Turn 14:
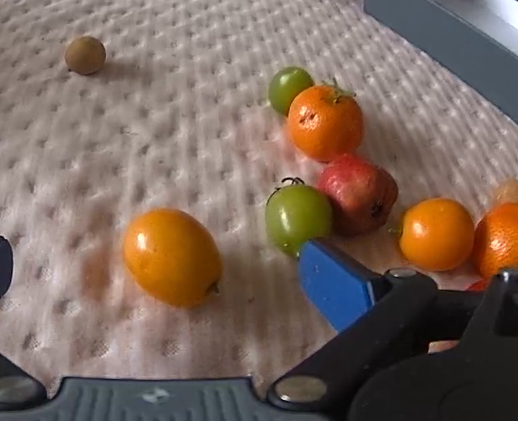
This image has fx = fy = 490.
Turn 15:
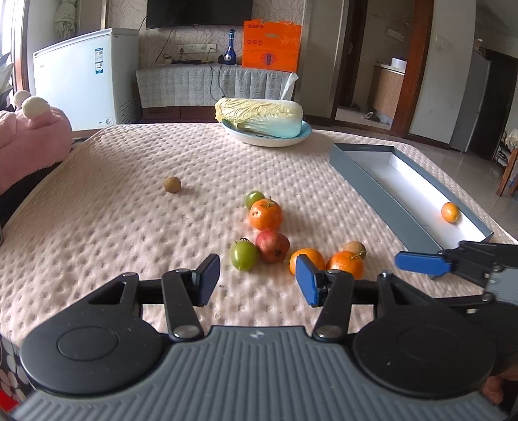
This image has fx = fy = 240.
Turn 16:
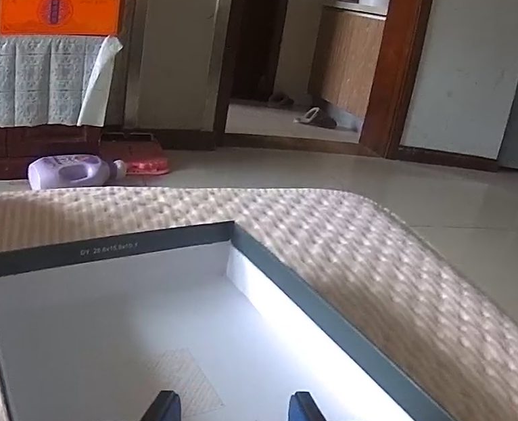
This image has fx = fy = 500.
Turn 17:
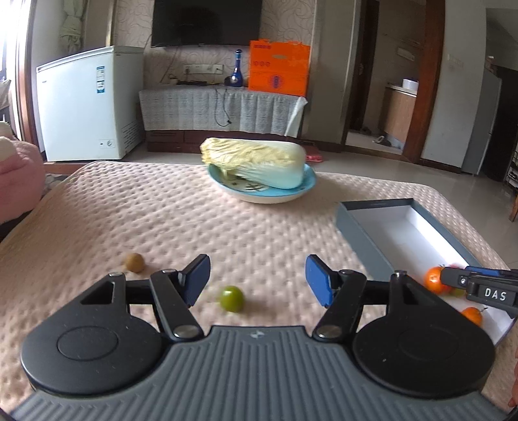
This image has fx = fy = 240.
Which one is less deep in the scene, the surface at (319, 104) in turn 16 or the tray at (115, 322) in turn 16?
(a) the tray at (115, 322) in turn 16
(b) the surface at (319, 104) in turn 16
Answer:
(a)
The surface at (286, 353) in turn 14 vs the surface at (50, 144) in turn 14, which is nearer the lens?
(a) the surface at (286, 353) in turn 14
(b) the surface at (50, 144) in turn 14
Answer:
(a)
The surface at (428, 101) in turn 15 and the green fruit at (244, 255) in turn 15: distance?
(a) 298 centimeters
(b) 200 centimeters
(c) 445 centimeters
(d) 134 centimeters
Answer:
(a)
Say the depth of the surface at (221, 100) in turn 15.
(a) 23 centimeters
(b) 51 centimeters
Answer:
(b)
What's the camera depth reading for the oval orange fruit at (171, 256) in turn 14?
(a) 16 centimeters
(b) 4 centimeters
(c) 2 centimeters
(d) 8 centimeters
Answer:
(a)
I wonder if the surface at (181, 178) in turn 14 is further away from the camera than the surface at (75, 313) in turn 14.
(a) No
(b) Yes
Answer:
(b)
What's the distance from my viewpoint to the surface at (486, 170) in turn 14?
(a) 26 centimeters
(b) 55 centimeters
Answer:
(a)
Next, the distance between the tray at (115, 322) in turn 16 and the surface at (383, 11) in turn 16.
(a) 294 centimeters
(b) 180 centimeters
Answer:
(a)
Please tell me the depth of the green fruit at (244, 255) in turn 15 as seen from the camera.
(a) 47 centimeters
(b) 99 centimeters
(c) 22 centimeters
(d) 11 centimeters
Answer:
(c)
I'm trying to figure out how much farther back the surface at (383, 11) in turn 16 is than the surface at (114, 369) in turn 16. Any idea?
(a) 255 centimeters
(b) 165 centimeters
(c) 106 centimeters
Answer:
(a)
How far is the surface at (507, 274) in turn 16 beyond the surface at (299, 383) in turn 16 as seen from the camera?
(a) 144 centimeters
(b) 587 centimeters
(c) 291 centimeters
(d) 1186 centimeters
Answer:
(a)
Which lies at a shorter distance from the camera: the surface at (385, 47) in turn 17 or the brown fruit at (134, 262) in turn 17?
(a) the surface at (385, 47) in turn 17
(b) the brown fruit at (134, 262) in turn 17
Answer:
(b)
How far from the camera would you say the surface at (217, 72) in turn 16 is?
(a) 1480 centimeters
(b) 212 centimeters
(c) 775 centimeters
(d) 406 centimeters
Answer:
(b)
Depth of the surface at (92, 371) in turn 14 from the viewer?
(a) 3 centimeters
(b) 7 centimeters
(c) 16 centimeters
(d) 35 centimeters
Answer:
(c)
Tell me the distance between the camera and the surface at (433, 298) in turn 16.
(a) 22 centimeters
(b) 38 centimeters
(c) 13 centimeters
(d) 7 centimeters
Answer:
(b)
